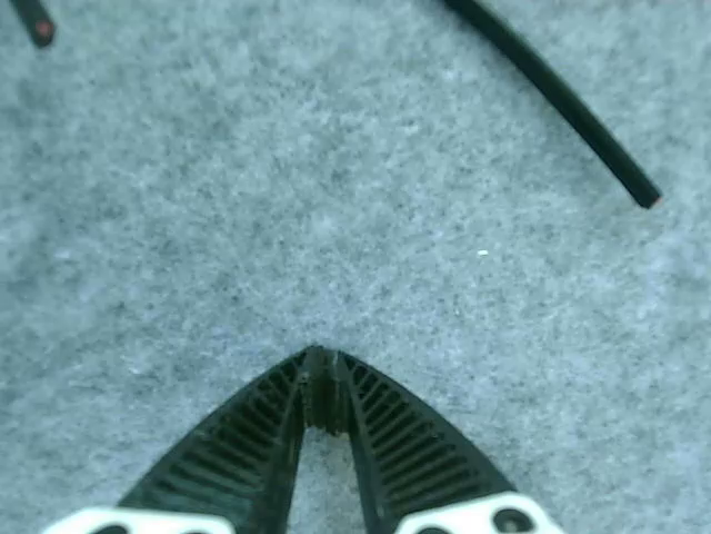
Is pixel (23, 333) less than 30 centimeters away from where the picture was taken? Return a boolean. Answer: True
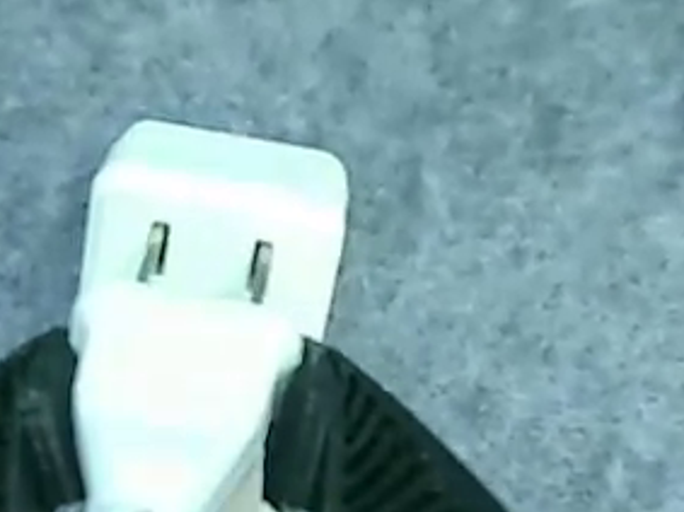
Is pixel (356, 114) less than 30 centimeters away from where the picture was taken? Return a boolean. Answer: True
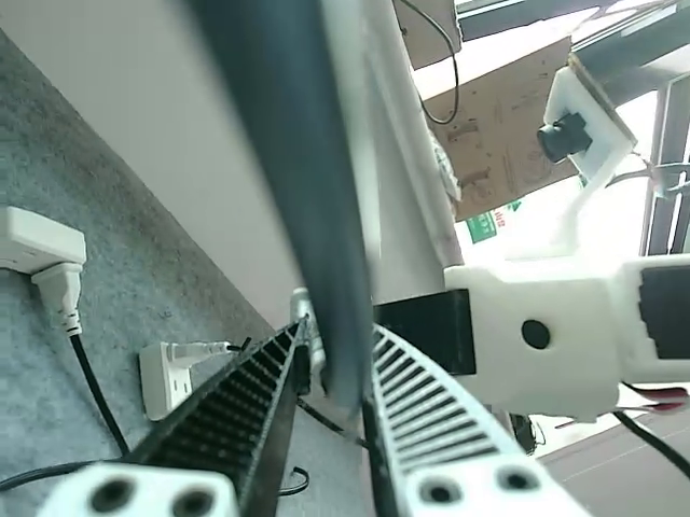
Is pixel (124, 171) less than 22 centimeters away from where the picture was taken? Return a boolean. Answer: False
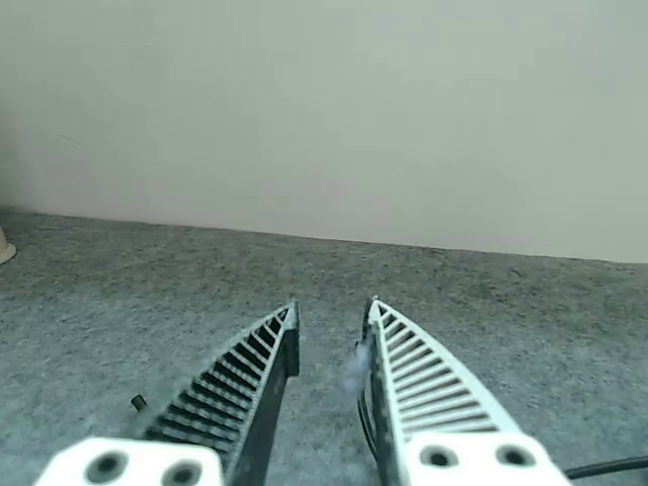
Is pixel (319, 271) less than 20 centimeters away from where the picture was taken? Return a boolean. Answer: False
